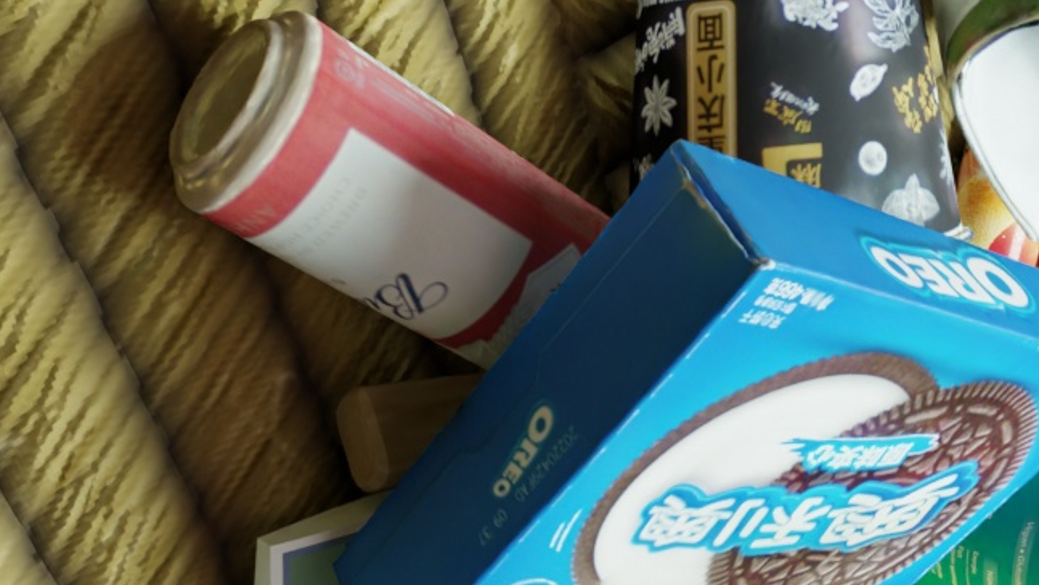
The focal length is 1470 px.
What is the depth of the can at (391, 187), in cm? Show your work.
Endpoints: (196, 76), (539, 307)
True size ≈ 13.3 cm
Apparent size = √((539 - 196)² + (307 - 76)²) = 414 px
Distance from the camera = focal length · true size / apparent size = 1470 · 13.3 / 414 = 47.2 cm
